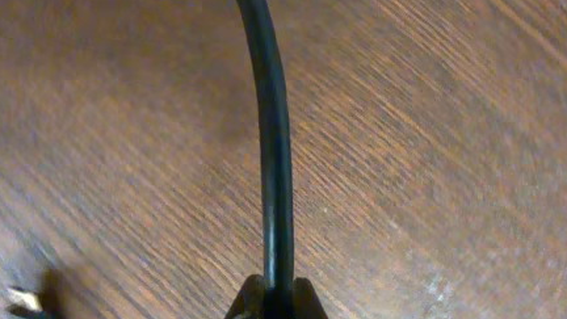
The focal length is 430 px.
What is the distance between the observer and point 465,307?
0.470 feet

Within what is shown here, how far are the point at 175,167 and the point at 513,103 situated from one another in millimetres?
111

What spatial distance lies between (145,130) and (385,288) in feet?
0.307

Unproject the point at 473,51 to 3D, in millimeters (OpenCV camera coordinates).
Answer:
(61, -34, 134)

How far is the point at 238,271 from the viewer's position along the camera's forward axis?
140 millimetres

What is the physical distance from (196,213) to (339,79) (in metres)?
0.063

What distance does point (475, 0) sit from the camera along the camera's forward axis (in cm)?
13.3

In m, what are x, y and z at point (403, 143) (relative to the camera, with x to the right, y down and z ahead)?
(0.039, -0.005, 0.137)

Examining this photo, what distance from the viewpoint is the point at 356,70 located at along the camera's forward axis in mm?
134

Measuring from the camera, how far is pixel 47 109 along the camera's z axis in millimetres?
133

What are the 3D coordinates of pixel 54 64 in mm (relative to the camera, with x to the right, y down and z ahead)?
(-71, -29, 132)

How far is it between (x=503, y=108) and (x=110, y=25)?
12.7 centimetres

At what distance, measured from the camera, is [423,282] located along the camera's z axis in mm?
142

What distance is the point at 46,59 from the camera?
0.132 m

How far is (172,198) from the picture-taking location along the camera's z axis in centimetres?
13.7

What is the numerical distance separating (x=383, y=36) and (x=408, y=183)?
0.157ft

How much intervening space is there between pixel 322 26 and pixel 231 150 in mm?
48

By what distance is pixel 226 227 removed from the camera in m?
0.139
